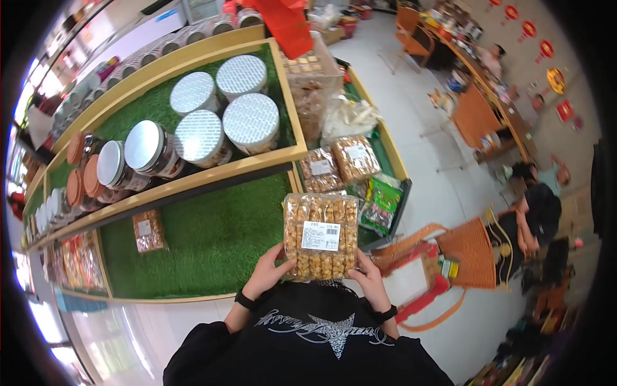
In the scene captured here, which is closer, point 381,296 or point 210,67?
point 381,296

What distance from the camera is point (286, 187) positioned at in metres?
0.77

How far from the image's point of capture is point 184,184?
0.34 meters

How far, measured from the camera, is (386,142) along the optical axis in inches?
36.61

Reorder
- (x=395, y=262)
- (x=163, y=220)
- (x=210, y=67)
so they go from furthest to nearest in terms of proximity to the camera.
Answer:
(x=395, y=262)
(x=163, y=220)
(x=210, y=67)

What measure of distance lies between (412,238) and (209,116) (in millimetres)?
902

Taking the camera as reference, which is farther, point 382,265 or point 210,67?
point 382,265

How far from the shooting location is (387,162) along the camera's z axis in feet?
3.10

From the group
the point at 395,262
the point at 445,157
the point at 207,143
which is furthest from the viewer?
the point at 445,157

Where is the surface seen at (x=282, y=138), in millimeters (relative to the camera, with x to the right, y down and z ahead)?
(-50, -102, 392)

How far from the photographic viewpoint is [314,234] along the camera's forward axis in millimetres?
421

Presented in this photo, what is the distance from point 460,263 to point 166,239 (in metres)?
1.44

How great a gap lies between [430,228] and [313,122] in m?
0.74

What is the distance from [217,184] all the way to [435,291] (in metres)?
1.31

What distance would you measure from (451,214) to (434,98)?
1.43 m

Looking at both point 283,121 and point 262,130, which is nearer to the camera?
point 262,130

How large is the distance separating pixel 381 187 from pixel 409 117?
1.57 meters

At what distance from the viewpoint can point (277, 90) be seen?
38.8 centimetres

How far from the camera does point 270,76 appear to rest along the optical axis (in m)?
0.41

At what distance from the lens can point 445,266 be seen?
81.9 cm

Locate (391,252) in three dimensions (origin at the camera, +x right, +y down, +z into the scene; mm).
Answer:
(407, 304, 847)

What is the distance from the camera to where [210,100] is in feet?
1.04

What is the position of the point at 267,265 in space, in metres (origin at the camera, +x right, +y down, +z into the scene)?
(-0.082, 0.161, 0.387)
